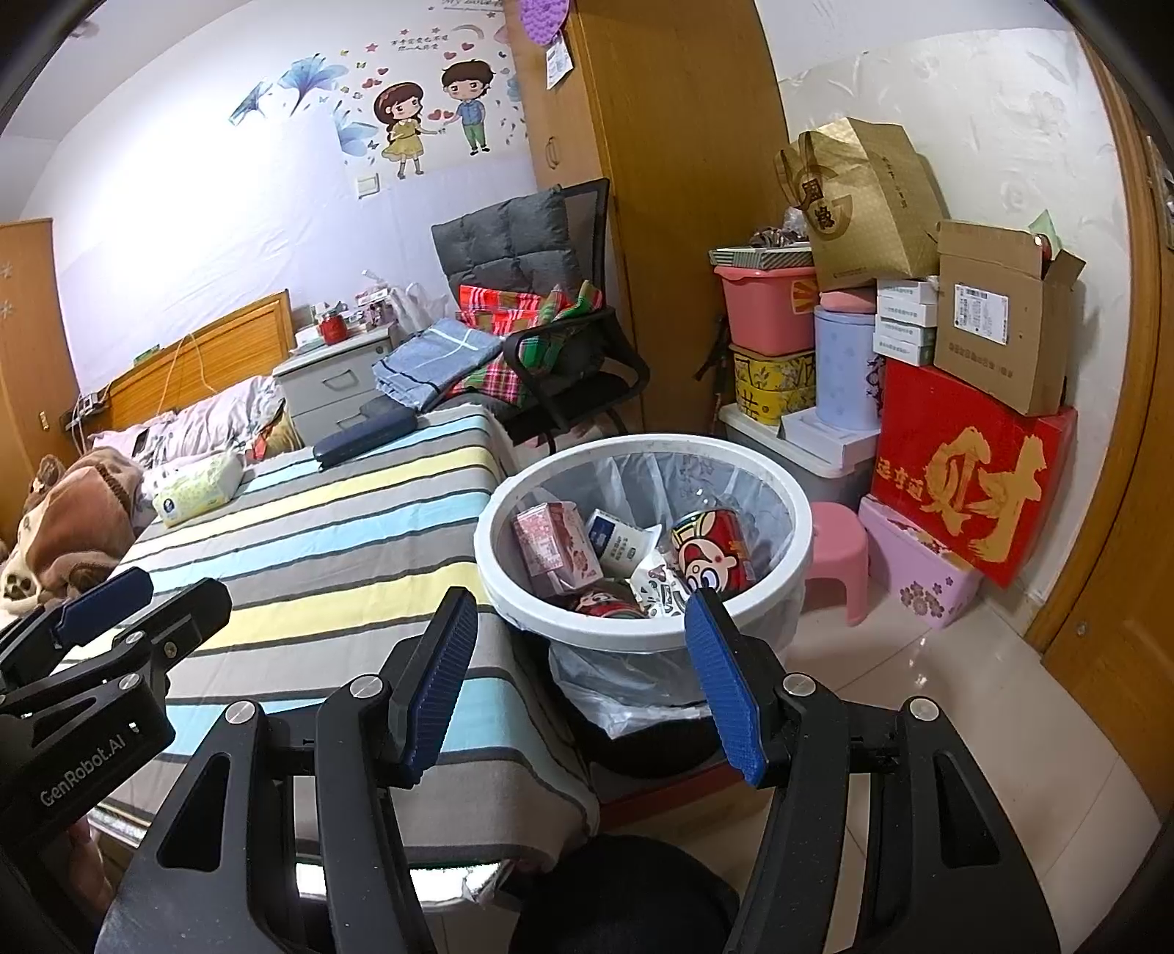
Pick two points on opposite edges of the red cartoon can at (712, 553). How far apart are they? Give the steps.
Real size ≈ 5.0 cm
Opposite edges: (675, 564), (746, 545)
Size in the image = √((746 − 675)² + (564 − 545)²) = 73 px
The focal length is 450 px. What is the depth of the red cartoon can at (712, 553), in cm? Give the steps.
Distance = focal length × real size / size in the image = 450 × 5.0 / 73 = 30.8 cm
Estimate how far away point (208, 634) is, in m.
0.106
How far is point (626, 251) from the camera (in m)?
0.913
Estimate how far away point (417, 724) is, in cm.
6.7
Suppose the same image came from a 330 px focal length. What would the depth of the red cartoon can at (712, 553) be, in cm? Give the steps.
Distance = focal length × real size / size in the image = 330 × 5.0 / 73 = 22.6 cm
